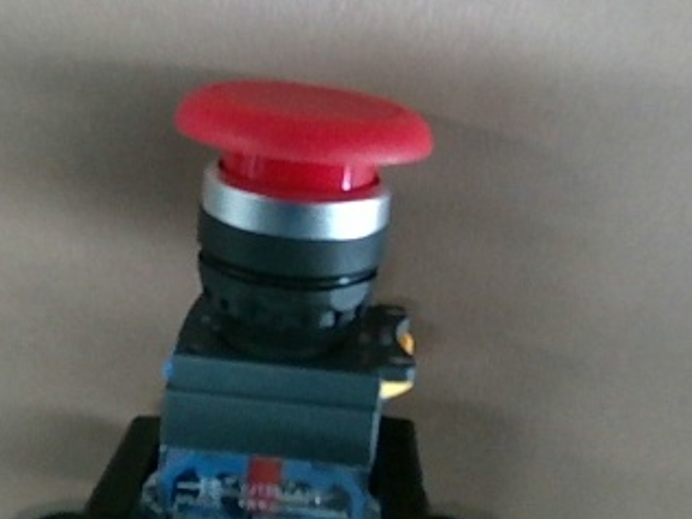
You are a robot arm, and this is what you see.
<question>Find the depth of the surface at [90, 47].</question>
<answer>approx. 14.9 cm</answer>
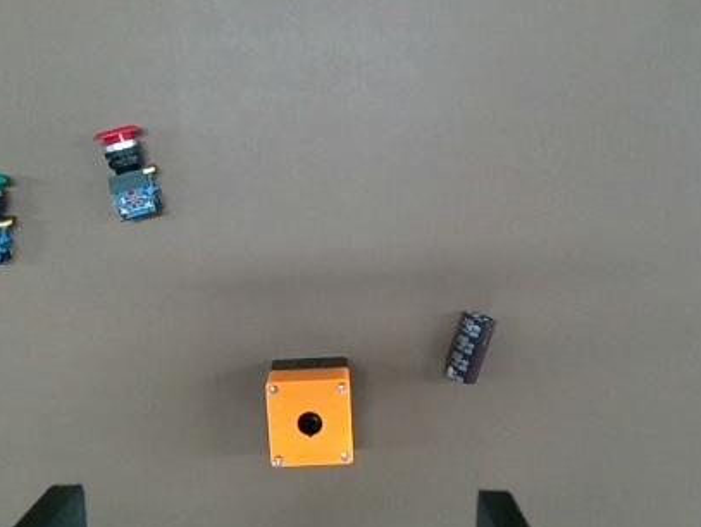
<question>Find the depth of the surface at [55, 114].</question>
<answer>approx. 57.9 cm</answer>
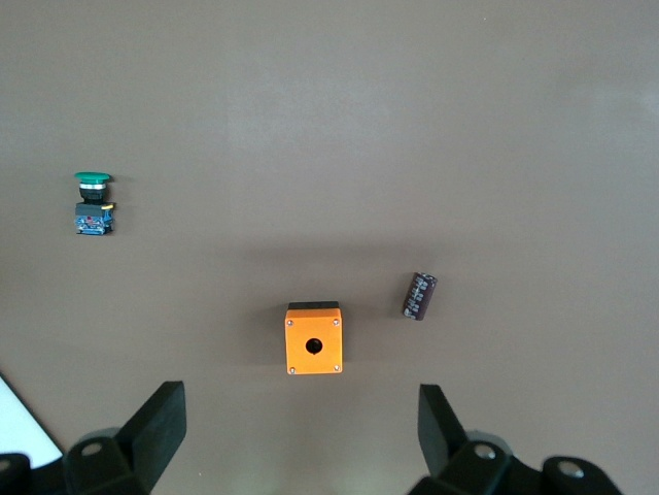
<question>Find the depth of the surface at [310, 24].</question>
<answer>approx. 49.1 cm</answer>
